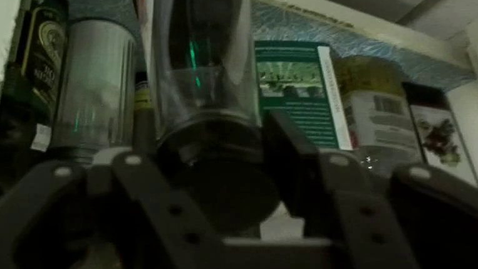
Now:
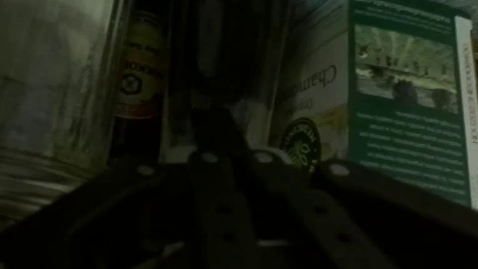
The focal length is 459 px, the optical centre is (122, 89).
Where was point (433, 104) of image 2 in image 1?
[308, 95]
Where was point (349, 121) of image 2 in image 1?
[259, 112]
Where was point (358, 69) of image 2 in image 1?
[261, 84]
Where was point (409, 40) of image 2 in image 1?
[289, 64]
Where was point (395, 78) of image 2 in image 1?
[283, 85]
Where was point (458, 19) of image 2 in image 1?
[319, 47]
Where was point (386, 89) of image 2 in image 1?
[279, 92]
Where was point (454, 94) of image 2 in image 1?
[321, 88]
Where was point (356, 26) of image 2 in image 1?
[257, 63]
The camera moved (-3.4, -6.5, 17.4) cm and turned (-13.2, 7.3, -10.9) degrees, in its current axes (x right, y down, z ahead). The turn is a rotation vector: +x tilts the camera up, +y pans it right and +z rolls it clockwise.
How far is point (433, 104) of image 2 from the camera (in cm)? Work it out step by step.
Same point in image 1: (308, 95)
Lens distortion: small
With the camera's turn undone = (308, 95) rotated by (13.2, -7.3, 10.9) degrees = (251, 19)
Disparity in x = 251 - 433 = -182 px
Pixels from centre = 251 - 122 = 129 px
Depth = (focal length · move right - pixels from centre · move ahead) / disparity = (459 · (-3.4) - 129 · 17.4) / (-182) = (-1560.6 - 2244.6) / (-182) = -3805.2 / (-182) = 20.9 cm
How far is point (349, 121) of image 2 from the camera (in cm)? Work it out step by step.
Same point in image 1: (259, 112)
Lens distortion: small
With the camera's turn undone = (259, 112) rotated by (13.2, -7.3, 10.9) degrees = (202, 26)
Disparity in x = 202 - 349 = -147 px
Pixels from centre = 202 - 122 = 80 px
Depth = (focal length · move right - pixels from centre · move ahead) / disparity = (459 · (-3.4) - 80 · 17.4) / (-147) = (-1560.6 - 1392) / (-147) = -2952.6 / (-147) = 20.1 cm
